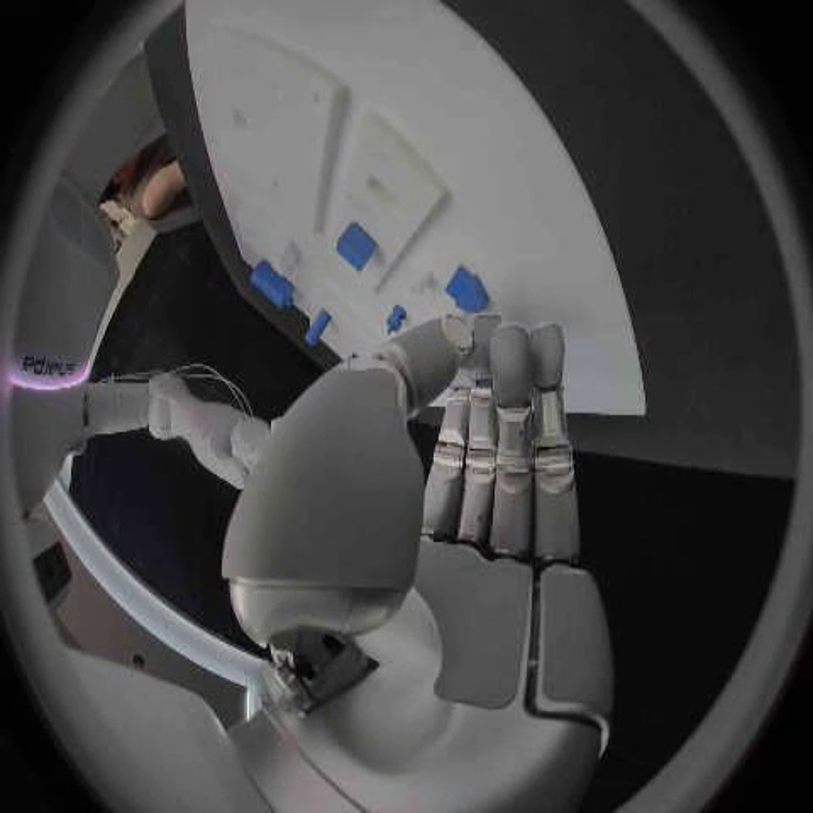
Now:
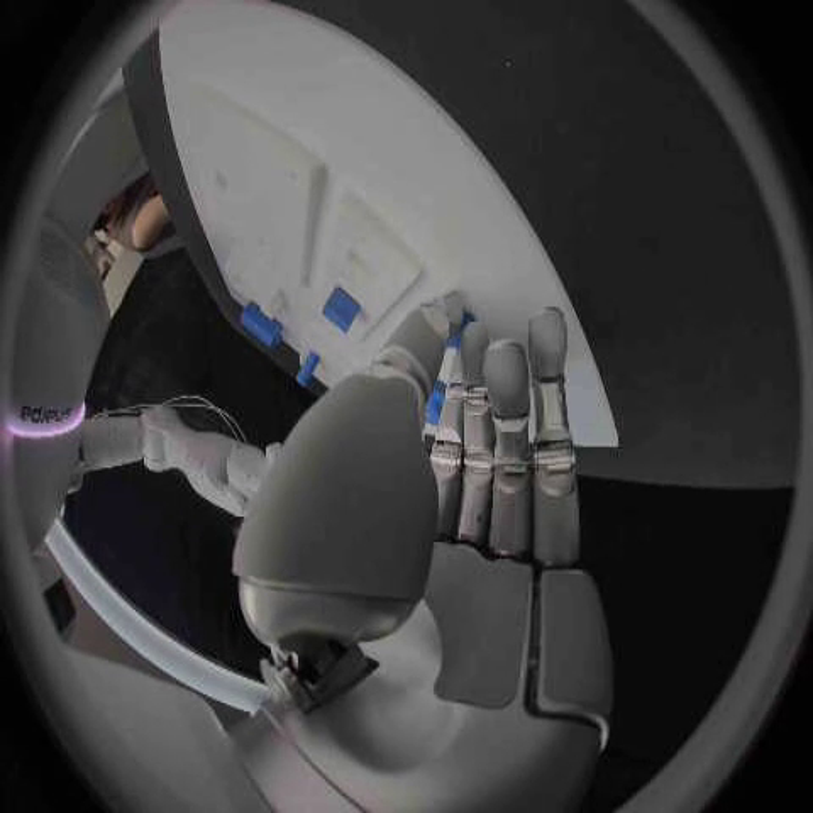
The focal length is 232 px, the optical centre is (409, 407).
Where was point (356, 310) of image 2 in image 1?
[371, 249]
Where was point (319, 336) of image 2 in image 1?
[330, 291]
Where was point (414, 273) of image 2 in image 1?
[437, 197]
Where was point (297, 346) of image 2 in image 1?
[307, 308]
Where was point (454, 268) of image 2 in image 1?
[481, 194]
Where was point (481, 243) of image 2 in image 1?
[512, 165]
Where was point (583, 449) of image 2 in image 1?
[606, 421]
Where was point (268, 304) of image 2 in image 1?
[279, 259]
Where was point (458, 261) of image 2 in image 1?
[485, 186]
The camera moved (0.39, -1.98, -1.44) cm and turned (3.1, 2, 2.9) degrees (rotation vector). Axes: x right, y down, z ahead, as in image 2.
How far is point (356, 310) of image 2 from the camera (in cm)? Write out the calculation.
Same point in image 1: (371, 249)
Lens distortion: too large to triangulate
Estimated depth ~ 15.3 cm
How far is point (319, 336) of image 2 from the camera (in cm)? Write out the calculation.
Same point in image 1: (330, 291)
Lens distortion: too large to triangulate
Estimated depth ~ 25.0 cm
